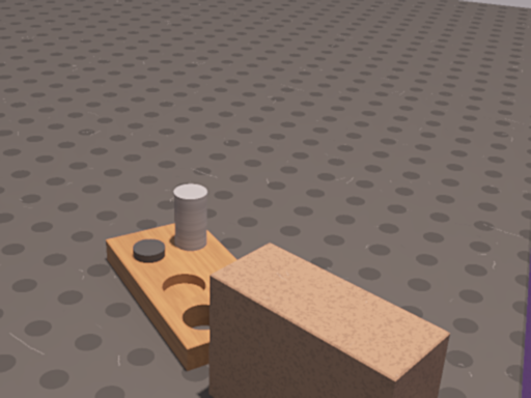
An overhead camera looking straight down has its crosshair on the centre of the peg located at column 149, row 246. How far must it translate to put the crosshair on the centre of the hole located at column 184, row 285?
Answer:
46 mm
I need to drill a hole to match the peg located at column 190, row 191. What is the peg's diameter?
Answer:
23 mm
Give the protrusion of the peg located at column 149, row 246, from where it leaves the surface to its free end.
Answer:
6 mm
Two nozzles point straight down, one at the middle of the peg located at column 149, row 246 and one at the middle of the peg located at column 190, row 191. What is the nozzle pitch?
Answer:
32 mm
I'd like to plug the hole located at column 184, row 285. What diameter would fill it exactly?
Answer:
28 mm
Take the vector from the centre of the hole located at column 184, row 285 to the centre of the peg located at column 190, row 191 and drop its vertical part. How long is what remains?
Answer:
54 mm
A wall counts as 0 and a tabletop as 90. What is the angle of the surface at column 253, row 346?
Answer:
0 degrees
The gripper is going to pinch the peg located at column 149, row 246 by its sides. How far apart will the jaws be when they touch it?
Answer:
22 mm
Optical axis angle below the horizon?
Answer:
27 degrees
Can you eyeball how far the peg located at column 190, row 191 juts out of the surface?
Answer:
41 mm
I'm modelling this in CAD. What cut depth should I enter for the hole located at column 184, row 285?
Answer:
8 mm
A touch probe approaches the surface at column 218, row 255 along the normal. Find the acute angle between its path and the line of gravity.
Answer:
0 degrees
